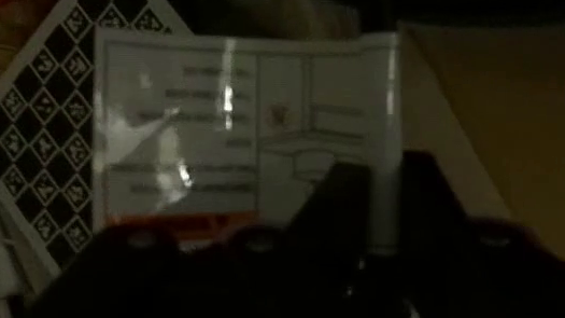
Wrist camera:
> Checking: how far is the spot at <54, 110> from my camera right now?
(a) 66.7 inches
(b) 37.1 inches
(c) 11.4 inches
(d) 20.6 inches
d
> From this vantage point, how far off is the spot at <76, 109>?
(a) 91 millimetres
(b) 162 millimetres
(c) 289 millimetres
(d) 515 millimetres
d
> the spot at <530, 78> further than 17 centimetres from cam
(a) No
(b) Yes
b
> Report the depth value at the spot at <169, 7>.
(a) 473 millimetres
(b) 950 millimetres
a
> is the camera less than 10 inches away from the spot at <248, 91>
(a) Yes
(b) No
a
